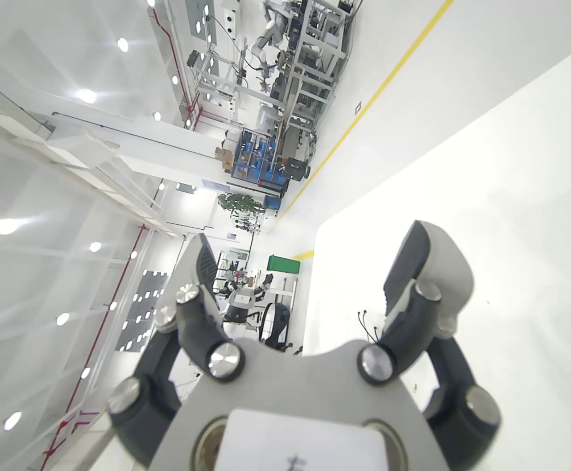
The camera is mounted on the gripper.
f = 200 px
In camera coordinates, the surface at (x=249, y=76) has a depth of 4.1 m.
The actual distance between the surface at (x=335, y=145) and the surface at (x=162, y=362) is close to 3.1 m.
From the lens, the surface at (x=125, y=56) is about 3.9 m away.
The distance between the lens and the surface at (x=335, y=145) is 2.9 m.
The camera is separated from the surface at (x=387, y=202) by 0.5 m.
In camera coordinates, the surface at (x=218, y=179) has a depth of 5.3 m.
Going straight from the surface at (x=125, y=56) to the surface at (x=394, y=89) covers 5.2 m.
